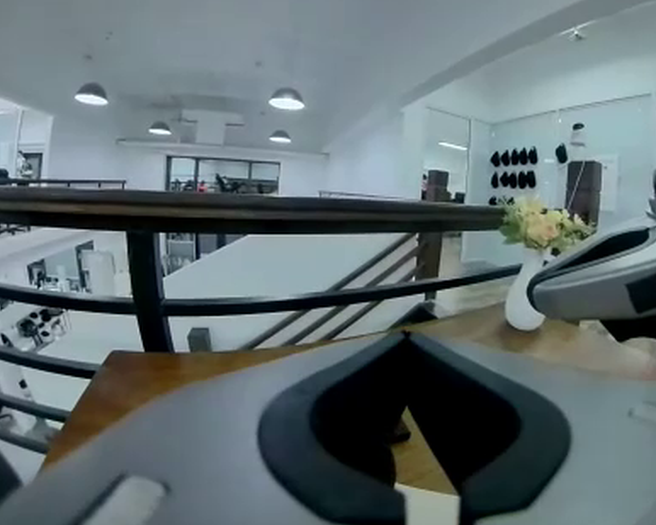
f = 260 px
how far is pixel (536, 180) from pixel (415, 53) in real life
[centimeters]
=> roughly 237.7 cm
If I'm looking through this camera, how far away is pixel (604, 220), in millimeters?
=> Pixel (604, 220) sits about 1851 mm away.
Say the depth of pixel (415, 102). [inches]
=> Looks like 110.6 in.
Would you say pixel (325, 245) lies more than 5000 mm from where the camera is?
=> No
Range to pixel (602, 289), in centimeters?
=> Looks like 8.4 cm.
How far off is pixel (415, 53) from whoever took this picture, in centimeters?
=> The camera is 200.0 cm from pixel (415, 53).
